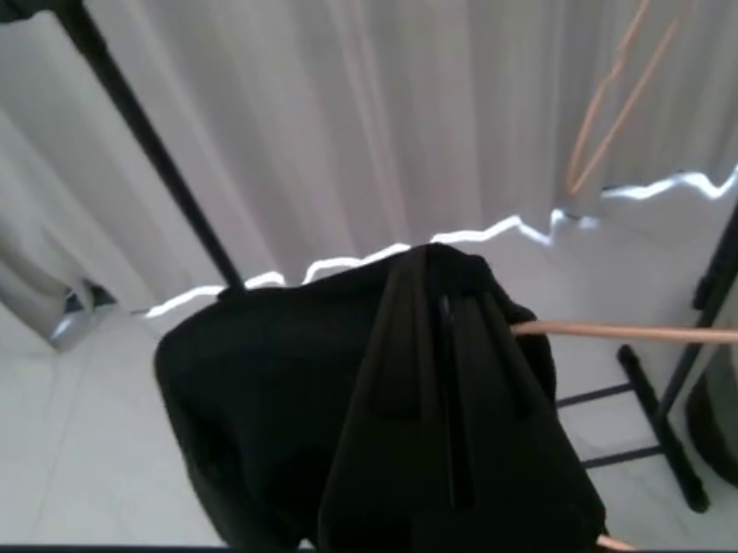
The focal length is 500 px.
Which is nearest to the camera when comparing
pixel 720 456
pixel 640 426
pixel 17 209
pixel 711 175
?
pixel 720 456

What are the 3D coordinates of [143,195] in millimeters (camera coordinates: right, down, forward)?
(-614, -221, 1389)

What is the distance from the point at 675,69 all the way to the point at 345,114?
2.820ft

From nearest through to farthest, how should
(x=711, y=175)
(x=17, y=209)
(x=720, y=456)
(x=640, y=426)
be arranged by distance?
1. (x=720, y=456)
2. (x=640, y=426)
3. (x=17, y=209)
4. (x=711, y=175)

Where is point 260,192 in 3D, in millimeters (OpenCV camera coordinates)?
(-299, -232, 1402)

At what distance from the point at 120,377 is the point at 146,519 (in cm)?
47.2

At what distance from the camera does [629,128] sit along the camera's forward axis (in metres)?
1.373

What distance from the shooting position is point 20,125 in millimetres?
1156

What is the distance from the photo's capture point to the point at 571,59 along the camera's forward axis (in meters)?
1.198

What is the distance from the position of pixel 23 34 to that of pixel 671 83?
1.516m

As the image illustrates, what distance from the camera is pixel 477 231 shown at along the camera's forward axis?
161.4cm

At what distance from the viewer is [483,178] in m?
1.465

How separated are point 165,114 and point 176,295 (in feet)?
2.227

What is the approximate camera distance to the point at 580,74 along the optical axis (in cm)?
122.6

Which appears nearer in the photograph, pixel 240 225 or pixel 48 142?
pixel 48 142

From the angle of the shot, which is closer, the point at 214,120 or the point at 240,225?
the point at 214,120

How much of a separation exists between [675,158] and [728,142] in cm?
13.9

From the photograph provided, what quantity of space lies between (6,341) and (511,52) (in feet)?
5.568

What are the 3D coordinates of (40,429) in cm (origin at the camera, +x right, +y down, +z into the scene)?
(-95.8, 44.8, 148.5)

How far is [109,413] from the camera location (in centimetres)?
147.4

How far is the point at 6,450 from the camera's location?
1.462 meters

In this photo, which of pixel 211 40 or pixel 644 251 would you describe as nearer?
pixel 211 40

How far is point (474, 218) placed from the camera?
5.178 ft
